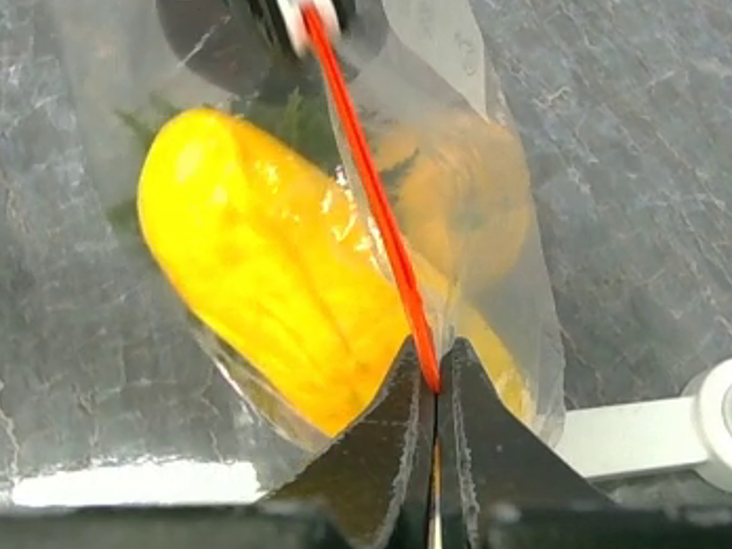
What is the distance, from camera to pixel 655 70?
18.08 inches

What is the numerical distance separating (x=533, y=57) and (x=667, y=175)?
10.3cm

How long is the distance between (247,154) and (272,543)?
0.161 metres

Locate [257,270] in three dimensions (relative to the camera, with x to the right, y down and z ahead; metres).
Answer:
(-0.024, -0.001, 0.192)

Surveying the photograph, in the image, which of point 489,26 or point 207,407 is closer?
point 207,407

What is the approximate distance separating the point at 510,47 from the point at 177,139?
12.53 inches

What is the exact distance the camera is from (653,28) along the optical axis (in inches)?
18.60

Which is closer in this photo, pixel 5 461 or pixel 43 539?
pixel 43 539

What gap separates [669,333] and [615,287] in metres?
0.035

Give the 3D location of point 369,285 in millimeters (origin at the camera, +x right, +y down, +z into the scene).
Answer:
(1, 2, 188)

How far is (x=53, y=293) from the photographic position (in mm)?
399

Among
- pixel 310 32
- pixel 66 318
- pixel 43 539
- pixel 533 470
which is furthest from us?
pixel 66 318

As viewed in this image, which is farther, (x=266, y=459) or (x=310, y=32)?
(x=266, y=459)

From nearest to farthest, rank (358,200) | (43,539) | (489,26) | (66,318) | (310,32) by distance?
1. (43,539)
2. (310,32)
3. (358,200)
4. (66,318)
5. (489,26)

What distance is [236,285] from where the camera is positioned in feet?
0.641

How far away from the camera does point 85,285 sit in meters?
0.401

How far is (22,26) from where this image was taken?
1.531 feet

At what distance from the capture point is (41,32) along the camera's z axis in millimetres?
465

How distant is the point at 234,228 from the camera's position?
0.190 m

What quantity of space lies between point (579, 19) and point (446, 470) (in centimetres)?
43.5

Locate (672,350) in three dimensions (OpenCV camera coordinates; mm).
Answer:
(148, 37, 387)

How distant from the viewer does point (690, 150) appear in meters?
0.436

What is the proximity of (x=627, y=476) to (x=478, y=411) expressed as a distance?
0.886ft
